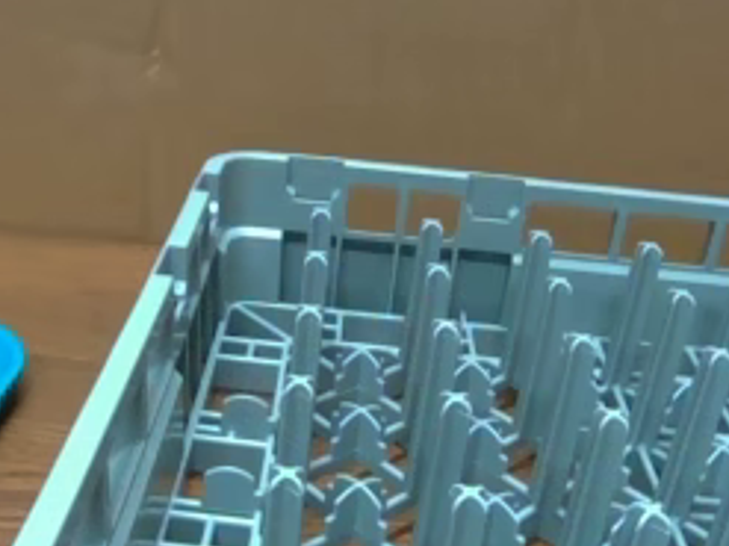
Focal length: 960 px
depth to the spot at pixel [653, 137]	23in
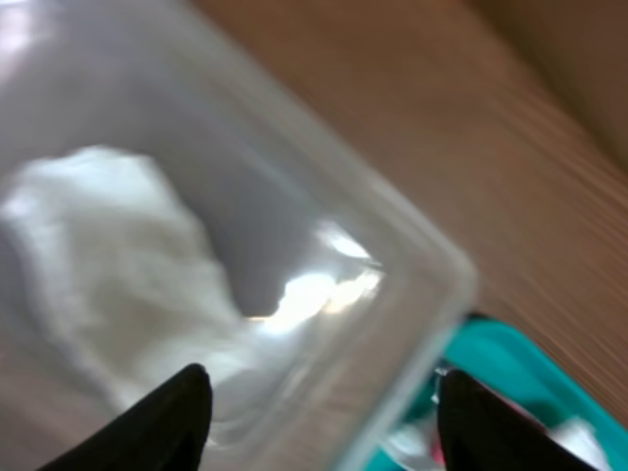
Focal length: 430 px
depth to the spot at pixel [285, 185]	11in
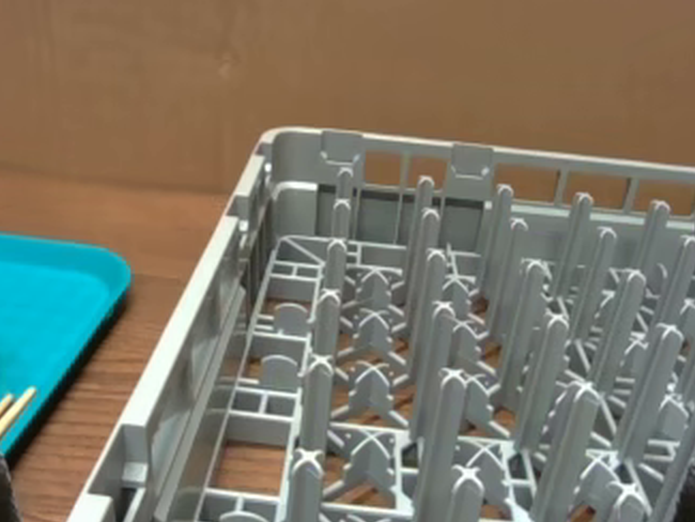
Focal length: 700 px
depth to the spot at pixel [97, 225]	22in
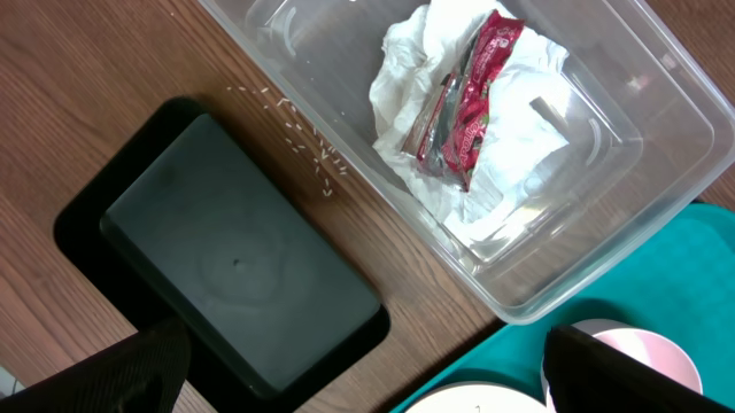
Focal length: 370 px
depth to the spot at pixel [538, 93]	12in
